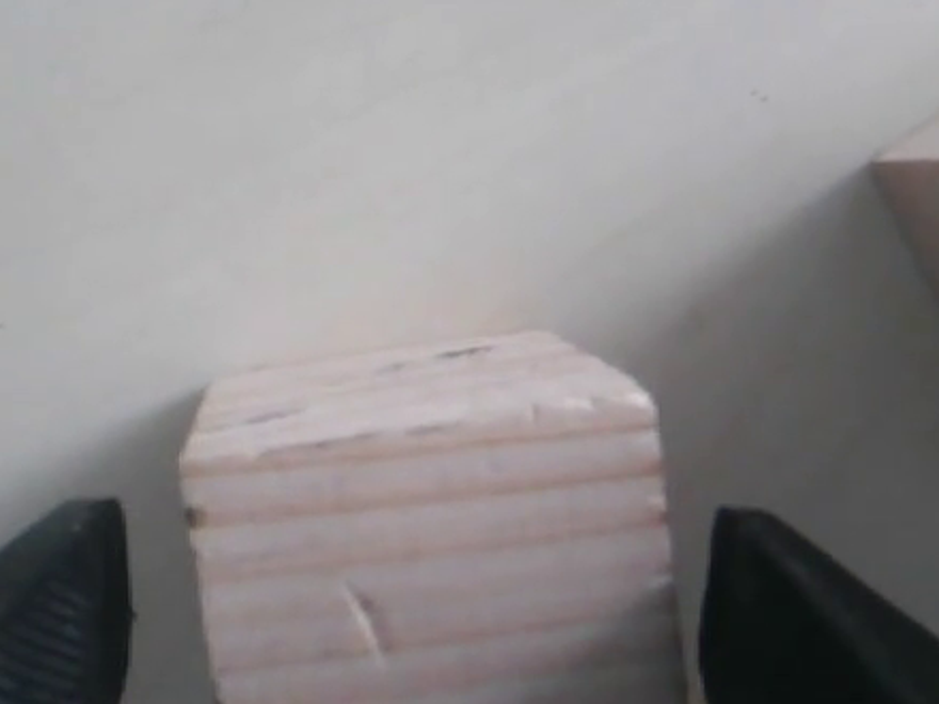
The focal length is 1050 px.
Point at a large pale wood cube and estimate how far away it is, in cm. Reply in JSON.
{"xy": [430, 536], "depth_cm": 10.9}
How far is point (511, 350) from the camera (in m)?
0.142
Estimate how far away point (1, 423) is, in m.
0.151
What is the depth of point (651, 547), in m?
0.112
